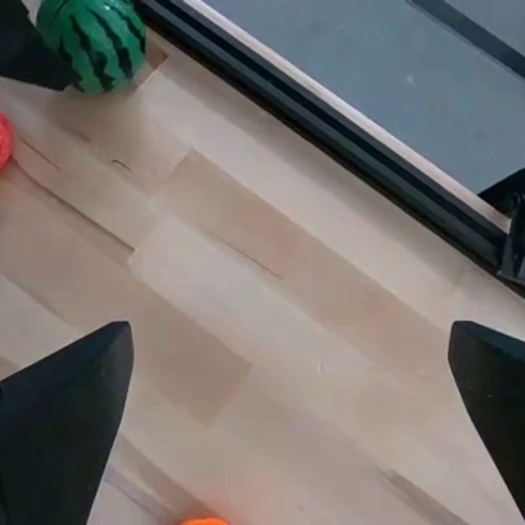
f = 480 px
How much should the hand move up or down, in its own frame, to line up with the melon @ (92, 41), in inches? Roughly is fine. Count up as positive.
+3
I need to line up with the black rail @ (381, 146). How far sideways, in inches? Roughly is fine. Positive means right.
+3
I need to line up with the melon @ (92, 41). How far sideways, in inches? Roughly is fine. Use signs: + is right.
-4
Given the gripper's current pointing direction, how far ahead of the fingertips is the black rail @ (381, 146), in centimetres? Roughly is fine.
22
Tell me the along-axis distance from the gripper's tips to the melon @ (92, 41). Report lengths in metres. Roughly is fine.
0.19
